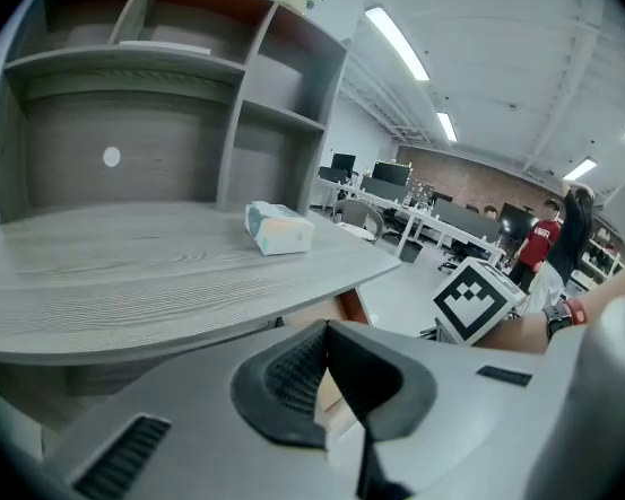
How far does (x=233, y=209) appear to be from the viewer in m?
0.43

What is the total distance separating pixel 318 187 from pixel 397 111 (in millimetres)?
2476

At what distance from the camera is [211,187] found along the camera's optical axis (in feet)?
1.43

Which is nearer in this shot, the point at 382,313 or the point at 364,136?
the point at 382,313

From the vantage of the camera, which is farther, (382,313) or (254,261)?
(382,313)

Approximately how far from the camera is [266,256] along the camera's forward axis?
261 mm

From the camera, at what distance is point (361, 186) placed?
260.8 cm

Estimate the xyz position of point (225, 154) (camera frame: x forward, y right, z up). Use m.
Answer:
(0.328, -0.197, 0.212)

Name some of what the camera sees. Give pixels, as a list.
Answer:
- red shirt (543,238)

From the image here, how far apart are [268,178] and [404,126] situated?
4716 mm

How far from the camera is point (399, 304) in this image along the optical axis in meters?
1.49

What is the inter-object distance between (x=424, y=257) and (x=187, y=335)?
336.9 centimetres

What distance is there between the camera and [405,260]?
2.37 meters

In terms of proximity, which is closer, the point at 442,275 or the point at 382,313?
the point at 382,313

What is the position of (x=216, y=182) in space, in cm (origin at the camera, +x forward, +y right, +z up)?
(43.5, -27.8, 19.1)

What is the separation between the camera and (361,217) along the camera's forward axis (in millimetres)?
1755

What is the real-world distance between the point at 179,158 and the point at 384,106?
4413 mm

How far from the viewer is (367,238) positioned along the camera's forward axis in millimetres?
1521
